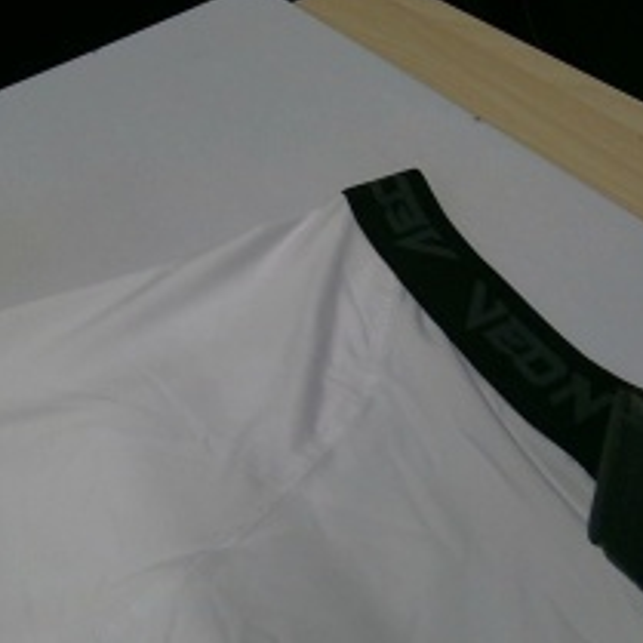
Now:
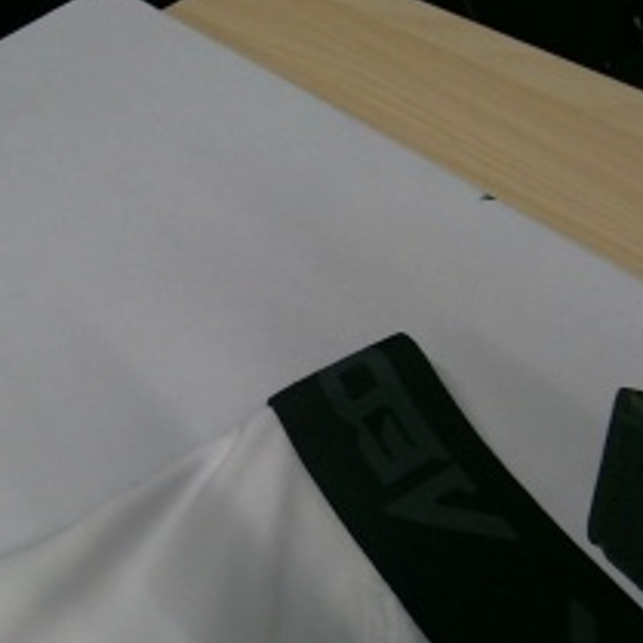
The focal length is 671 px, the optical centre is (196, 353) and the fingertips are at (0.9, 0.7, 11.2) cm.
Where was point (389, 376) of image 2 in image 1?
[406, 188]
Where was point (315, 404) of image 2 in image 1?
[365, 195]
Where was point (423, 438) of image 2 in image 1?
[419, 216]
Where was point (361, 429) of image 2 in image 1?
[387, 207]
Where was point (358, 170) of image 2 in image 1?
[403, 100]
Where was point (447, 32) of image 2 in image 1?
[476, 33]
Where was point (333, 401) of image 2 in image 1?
[375, 193]
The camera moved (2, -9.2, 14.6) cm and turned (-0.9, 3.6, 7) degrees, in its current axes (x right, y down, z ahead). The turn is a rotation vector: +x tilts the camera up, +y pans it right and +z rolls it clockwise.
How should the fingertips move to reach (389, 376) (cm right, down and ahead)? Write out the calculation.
Match in image 1: (406, 188)
Lens distortion: small
Without the rotation = (406, 188) rotated by (0.9, -3.6, -7) degrees = (340, 158)
Parallax in y = 158 − 376 = -218 px
Pixels from centre = 158 − 353 = -195 px
Depth = (focal length × move down − pixels from centre × move ahead) ÷ parallax = (671 × (-9.2) − (-195) × 14.6) ÷ (-218) = (-6173.2 − (-2847)) ÷ (-218) = -3326.2 ÷ (-218) = 15.3 cm
Right of the camera = (x − centre x) × depth ÷ focal length = (389 − 196) × 15.3 ÷ 671 = 4.4 cm
Down from the camera = (y − centre y) × depth ÷ focal length = (376 − 353) × 15.3 ÷ 671 = 0.5 cm
Offset = (right, down, depth) − fingertips = (4.4, 0.5, 15.3) − (0.9, 0.7, 11.2) = (3.5, -0.2, 4.1) cm
Would closing now pinch that exact spot? no
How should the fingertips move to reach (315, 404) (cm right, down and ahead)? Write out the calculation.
Match in image 1: (365, 195)
Lens distortion: small
Without the rotation = (365, 195) rotated by (0.9, -3.6, -7) degrees = (301, 169)
Parallax in y = 169 − 404 = -235 px
Pixels from centre = 169 − 353 = -184 px
Depth = (focal length × move down − pixels from centre × move ahead) ÷ parallax = (671 × (-9.2) − (-184) × 14.6) ÷ (-235) = (-6173.2 − (-2686.4)) ÷ (-235) = -3486.8 ÷ (-235) = 14.8 cm
Right of the camera = (x − centre x) × depth ÷ focal length = (315 − 196) × 14.8 ÷ 671 = 2.6 cm
Down from the camera = (y − centre y) × depth ÷ focal length = (404 − 353) × 14.8 ÷ 671 = 1.1 cm
Offset = (right, down, depth) − fingertips = (2.6, 1.1, 14.8) − (0.9, 0.7, 11.2) = (1.7, 0.4, 3.6) cm
Would closing now pinch that exact spot? no
